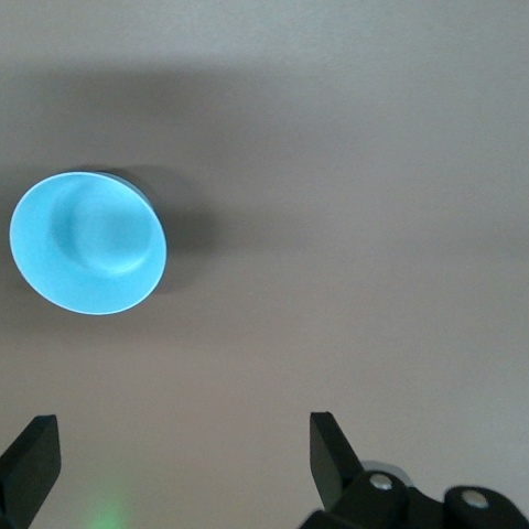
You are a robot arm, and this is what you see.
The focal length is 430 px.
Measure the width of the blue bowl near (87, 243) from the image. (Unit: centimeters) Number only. 11.9
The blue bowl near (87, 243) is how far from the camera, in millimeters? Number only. 373
